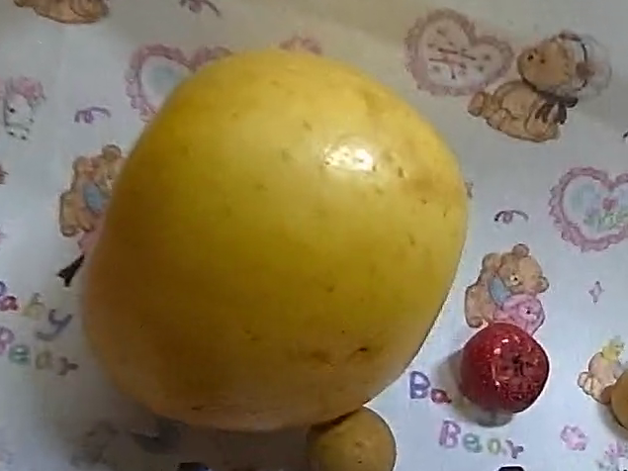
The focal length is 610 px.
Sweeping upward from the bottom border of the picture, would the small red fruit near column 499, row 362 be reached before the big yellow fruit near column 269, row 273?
yes

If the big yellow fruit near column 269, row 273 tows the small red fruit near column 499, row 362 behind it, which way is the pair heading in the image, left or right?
left

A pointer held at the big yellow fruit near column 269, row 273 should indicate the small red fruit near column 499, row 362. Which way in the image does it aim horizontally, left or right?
right

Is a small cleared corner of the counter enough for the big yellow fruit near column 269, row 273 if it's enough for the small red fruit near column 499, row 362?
no

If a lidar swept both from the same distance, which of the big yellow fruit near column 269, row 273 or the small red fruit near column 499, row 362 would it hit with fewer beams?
the small red fruit

